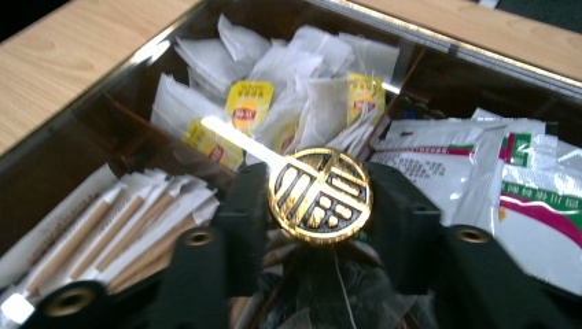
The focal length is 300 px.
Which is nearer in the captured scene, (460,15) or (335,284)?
(335,284)

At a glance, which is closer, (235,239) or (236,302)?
(235,239)

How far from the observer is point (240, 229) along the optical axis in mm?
72

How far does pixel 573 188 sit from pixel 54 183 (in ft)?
0.766

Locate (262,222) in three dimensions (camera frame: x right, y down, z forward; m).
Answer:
(-0.007, 0.015, 0.078)

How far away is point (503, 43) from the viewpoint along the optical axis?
0.817 feet

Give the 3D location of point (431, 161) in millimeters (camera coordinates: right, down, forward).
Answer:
(70, -2, 148)

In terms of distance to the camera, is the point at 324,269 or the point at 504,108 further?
the point at 504,108

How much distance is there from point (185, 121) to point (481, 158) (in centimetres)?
14.4

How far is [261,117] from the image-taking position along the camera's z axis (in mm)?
154

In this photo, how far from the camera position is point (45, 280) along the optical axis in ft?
0.412

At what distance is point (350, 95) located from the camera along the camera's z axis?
171 mm

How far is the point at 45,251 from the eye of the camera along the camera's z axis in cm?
12.8

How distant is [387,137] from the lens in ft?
0.618

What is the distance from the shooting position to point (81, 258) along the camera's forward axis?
12.9cm

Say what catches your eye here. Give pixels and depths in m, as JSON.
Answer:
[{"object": "single round gold medallion", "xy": [320, 196], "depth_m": 0.089}]

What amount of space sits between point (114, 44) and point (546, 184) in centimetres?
31.0
